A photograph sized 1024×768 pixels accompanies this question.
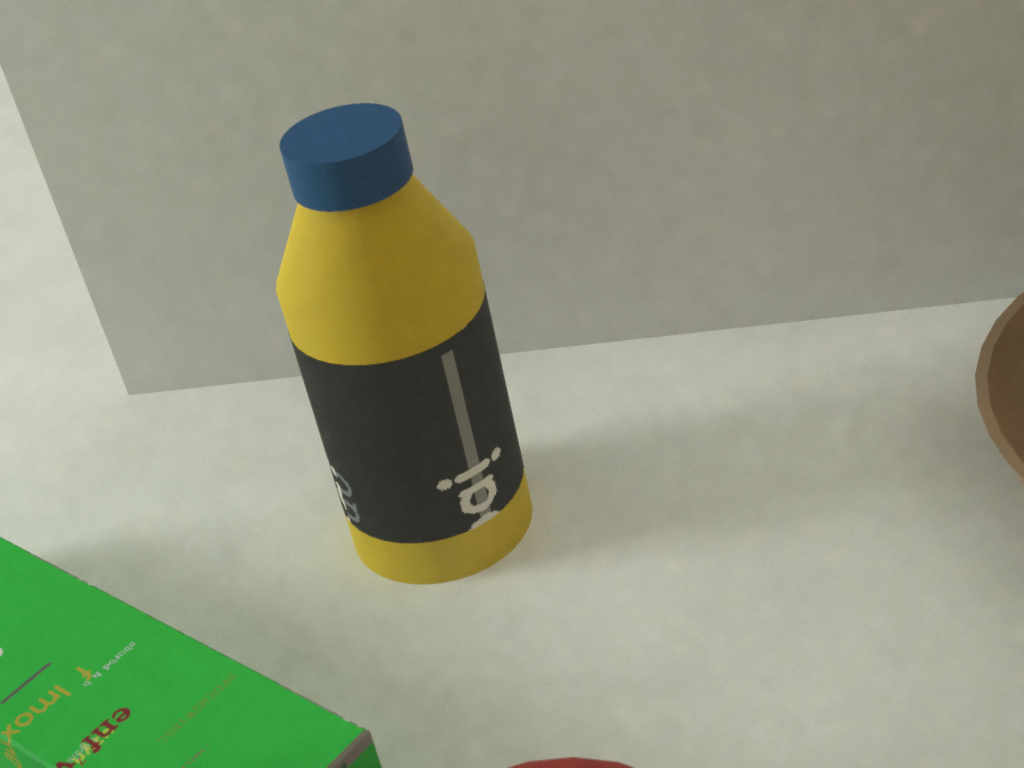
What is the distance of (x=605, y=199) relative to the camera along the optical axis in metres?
0.483

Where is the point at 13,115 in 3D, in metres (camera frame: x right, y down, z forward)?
(-0.231, -0.124, 0.748)

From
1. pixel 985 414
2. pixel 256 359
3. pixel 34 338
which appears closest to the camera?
pixel 985 414

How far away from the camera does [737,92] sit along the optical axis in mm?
460

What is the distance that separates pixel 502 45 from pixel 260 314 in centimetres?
12.2

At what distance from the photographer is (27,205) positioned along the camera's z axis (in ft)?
2.192

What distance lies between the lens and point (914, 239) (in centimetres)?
48.5

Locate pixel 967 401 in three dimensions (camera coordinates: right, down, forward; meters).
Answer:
(0.129, 0.005, 0.459)

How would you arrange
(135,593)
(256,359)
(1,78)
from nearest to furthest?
1. (135,593)
2. (256,359)
3. (1,78)

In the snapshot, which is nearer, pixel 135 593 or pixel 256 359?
pixel 135 593

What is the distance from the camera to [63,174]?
1.605ft

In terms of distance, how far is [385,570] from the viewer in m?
0.439

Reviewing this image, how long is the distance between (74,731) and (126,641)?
0.092 ft

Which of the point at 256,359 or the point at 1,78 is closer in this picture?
the point at 256,359

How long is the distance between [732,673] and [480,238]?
0.547 ft

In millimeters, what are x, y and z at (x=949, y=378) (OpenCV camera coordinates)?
(127, -2, 469)

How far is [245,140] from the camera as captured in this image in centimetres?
47.9

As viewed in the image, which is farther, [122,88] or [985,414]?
[122,88]

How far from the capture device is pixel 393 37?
457 millimetres

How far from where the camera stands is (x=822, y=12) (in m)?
0.445

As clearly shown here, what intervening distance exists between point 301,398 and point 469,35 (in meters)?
0.133

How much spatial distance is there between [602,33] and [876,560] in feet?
0.536

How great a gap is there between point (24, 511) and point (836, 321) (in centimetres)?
25.7
